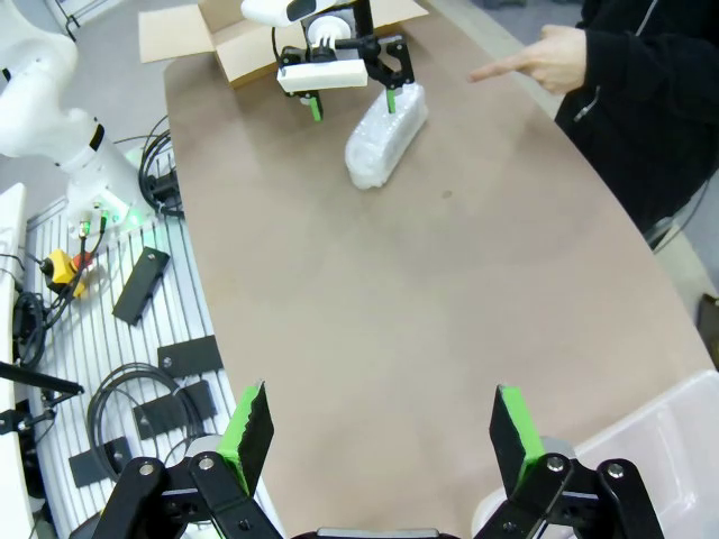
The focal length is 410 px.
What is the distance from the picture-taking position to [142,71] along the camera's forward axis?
7.149 feet

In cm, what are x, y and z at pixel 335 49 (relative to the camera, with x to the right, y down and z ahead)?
(-2.2, -20.2, 32.2)

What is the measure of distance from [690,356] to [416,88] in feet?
1.766

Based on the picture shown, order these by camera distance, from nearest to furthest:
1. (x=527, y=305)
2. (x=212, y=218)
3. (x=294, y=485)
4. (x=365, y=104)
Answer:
(x=294, y=485) < (x=527, y=305) < (x=212, y=218) < (x=365, y=104)

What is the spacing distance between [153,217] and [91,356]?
30.4cm

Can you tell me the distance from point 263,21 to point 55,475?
0.812m

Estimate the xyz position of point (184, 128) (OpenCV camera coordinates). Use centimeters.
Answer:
(-31.4, -26.9, 65.2)

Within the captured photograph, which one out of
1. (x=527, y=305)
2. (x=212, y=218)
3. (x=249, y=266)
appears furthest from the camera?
(x=212, y=218)

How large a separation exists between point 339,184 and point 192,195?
9.10 inches

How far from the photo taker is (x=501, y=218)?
20.57 inches

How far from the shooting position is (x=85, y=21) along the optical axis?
106.73 inches

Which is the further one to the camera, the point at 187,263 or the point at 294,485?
the point at 187,263

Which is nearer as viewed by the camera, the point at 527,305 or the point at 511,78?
the point at 527,305

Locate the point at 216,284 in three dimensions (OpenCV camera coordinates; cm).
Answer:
(-19.1, 0.8, 52.2)

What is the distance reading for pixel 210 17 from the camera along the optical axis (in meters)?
0.736

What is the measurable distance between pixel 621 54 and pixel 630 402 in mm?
426

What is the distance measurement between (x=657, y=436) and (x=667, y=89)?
1.463 feet

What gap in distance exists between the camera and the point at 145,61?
1.770ft

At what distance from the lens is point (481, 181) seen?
548 millimetres

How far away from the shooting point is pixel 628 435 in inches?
15.53

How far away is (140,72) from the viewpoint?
2175 millimetres

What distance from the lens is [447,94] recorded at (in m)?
0.621

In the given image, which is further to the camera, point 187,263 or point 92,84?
point 92,84
